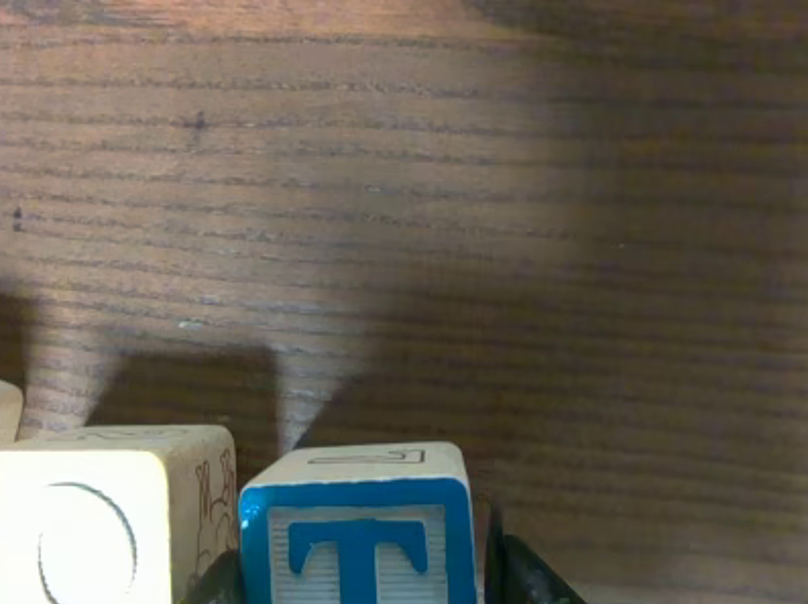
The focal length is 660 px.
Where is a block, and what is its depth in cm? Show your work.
Position in the image: (357, 511)
Opposite edges: (245, 584), (473, 573)
Span in pixels = √((473 − 245)² + (584 − 573)²) = 228 px
True span ≈ 2.9 cm
Distance from the camera = focal length × true span ÷ span in pixels = 660 × 2.9 ÷ 228 = 8.4 cm
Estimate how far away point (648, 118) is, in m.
0.107
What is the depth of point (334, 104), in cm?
11.3
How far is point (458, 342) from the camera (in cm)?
11.2
